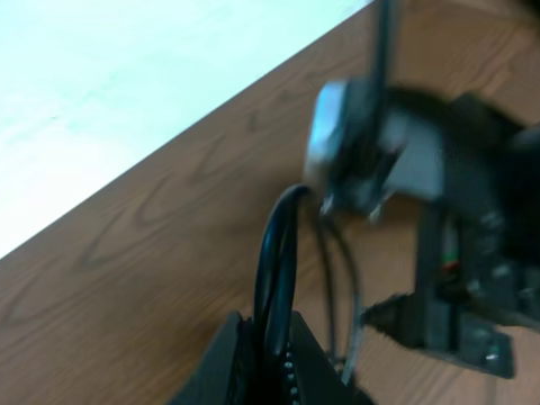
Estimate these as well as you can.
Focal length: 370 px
* **nearer the camera, the surface at (476, 340) or the surface at (270, 322):** the surface at (270, 322)
* **nearer the camera, the surface at (38, 161) or the surface at (186, 376):** the surface at (186, 376)
* **nearer the camera, the surface at (126, 353) or the surface at (145, 114):** the surface at (126, 353)
* **depth of the surface at (113, 295):** 46.0 centimetres
* **true distance the surface at (270, 322) to the surface at (145, 114):** 54.1 centimetres
* **Euclidean distance the surface at (186, 376) to the surface at (476, 340):** 32.4 centimetres
